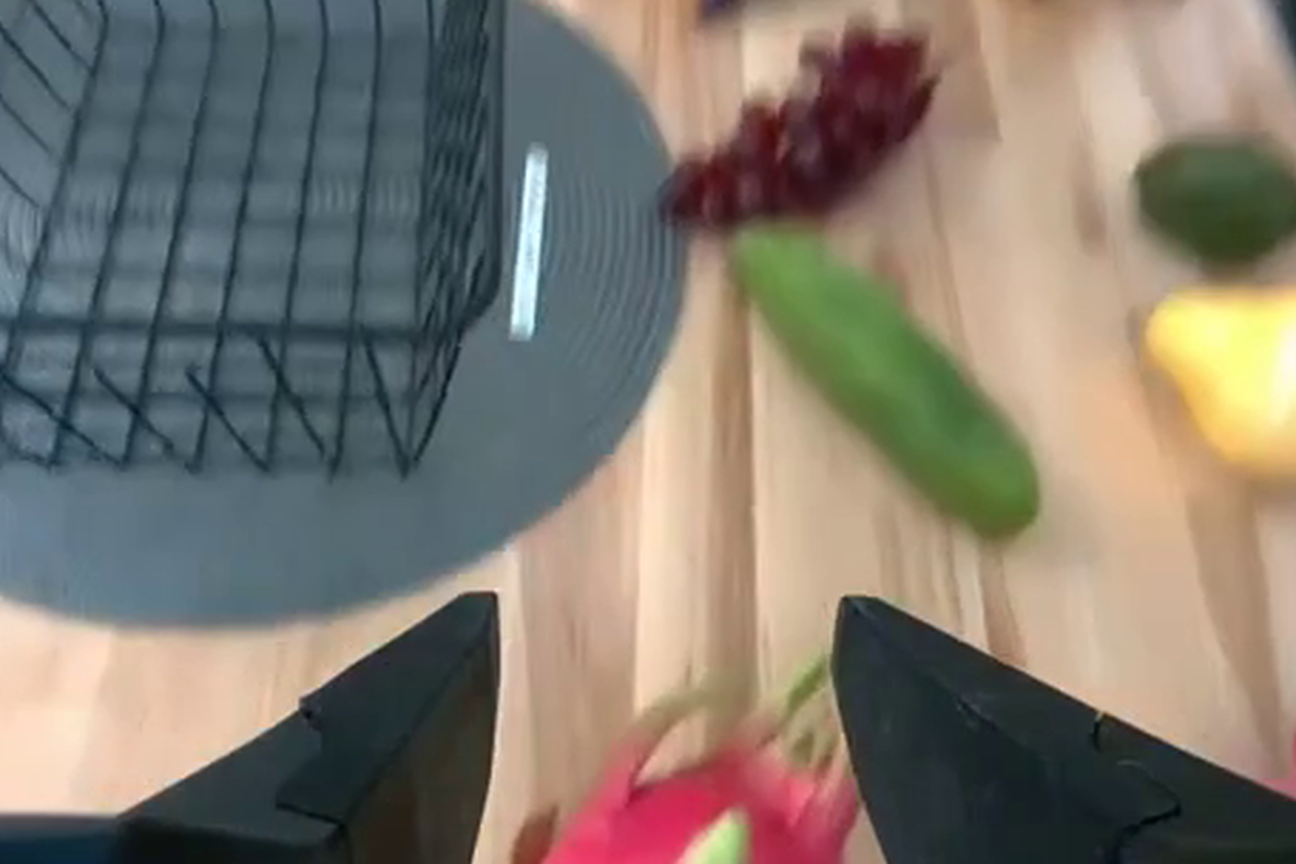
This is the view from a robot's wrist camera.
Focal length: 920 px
viewer distance to the yellow pear @ [1286, 359] = 13 inches
depth to the cucumber @ [868, 356] = 14 inches
longest side of the cucumber @ [868, 356] = 6 inches
